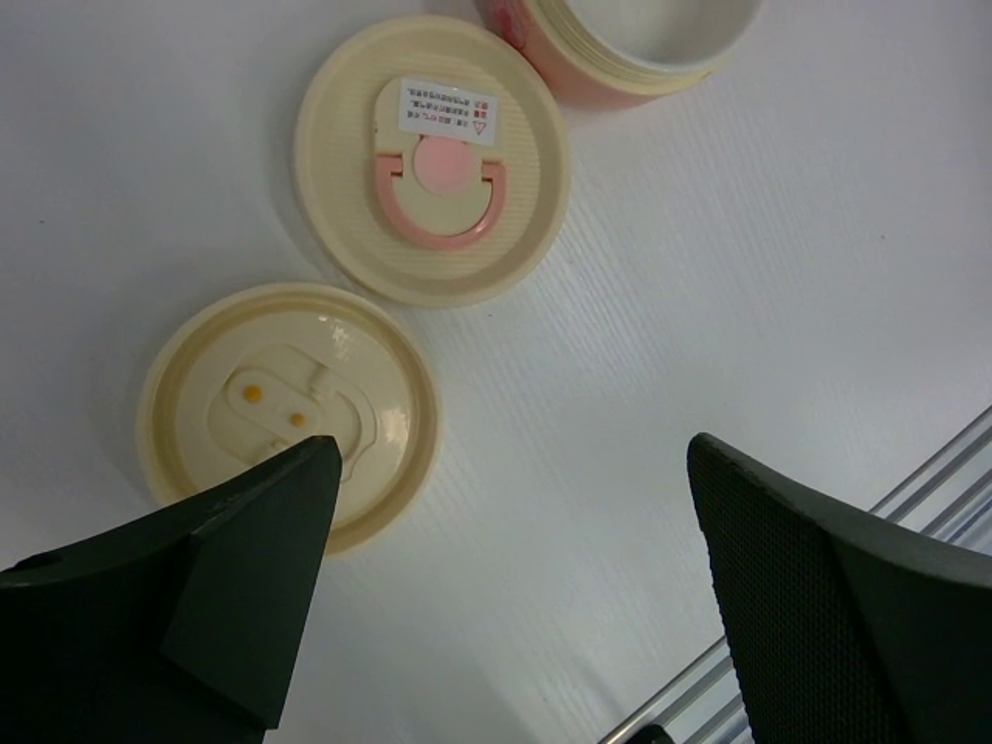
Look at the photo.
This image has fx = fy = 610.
Operator: So is the pink handle @ column 388, row 163 left of the fingers, or right of them?
Robot: left
Operator: What is the remaining forward travel for the fingers to reach the pink handle @ column 388, row 163? Round it.
Robot: approximately 14 cm
